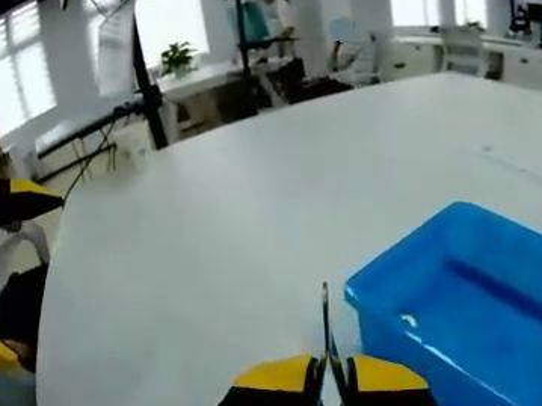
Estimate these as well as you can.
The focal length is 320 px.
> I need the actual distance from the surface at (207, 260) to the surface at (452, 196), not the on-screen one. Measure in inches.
roughly 10.1 in
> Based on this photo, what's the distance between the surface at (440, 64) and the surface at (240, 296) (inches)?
roughly 121.5 in
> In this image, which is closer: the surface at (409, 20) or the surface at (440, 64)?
the surface at (440, 64)
